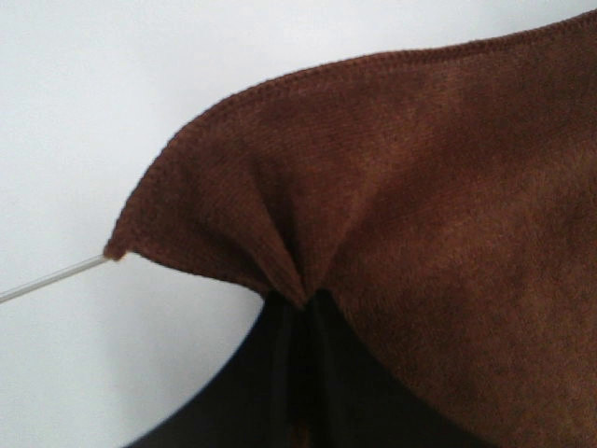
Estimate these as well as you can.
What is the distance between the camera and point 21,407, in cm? 21.1 centimeters
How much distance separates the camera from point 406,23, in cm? 30.5 centimeters
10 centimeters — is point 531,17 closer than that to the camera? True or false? false
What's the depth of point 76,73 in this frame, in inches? 11.4 inches
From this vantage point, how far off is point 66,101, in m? 0.282 meters
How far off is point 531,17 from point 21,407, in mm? 367 millimeters
